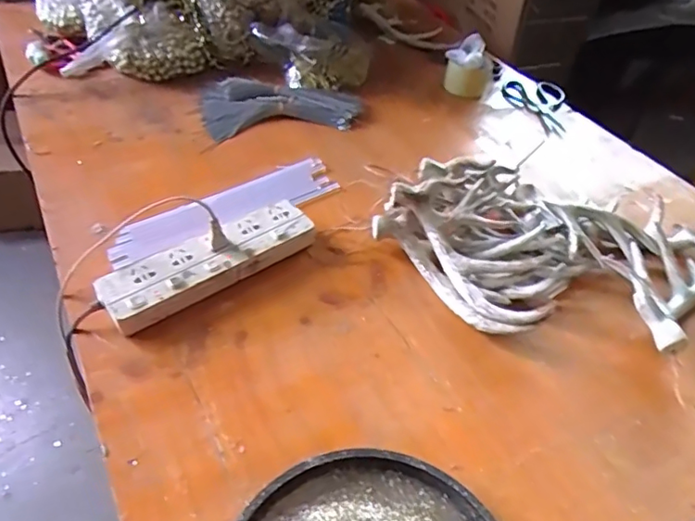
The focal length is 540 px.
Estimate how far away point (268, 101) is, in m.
0.879
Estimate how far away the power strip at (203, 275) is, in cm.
62.2
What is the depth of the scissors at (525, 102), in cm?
103.2
